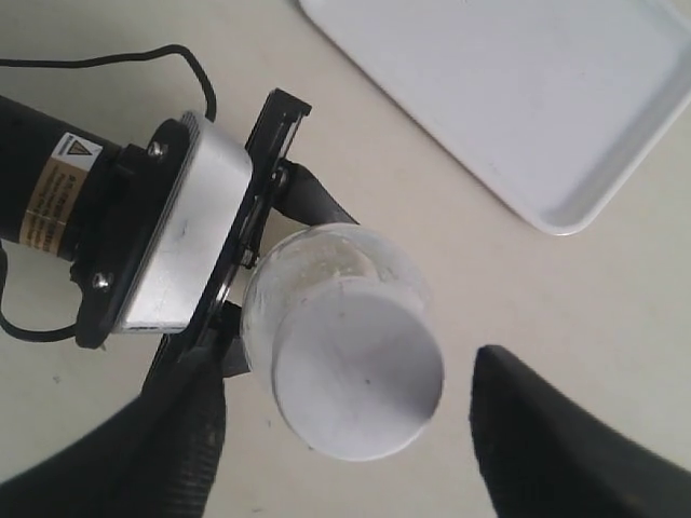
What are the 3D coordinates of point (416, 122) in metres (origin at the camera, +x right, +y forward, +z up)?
(0.050, 0.368, 0.080)

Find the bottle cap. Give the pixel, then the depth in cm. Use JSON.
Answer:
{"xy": [356, 372], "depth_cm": 12.5}

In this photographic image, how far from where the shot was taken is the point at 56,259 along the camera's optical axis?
33.0 centimetres

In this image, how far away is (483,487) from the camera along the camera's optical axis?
35.4 centimetres

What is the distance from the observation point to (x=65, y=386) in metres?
0.326

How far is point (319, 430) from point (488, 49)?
32.8 centimetres

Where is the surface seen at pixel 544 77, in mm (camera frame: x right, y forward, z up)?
(143, 382, 115)

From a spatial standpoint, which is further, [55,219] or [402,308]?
[55,219]

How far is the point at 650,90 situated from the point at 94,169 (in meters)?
0.375

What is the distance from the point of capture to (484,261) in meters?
0.367

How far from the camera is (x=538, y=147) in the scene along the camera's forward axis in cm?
37.7

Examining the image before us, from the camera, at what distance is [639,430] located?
0.370 m

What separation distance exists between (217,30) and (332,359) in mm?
294

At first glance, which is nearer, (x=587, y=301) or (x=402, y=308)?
(x=402, y=308)

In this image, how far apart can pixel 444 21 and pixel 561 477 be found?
1.164 ft

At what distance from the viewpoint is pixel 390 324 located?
127 mm

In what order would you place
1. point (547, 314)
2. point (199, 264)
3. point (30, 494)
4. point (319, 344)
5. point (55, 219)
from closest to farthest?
point (30, 494), point (319, 344), point (199, 264), point (55, 219), point (547, 314)

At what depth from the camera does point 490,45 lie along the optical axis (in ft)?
1.242
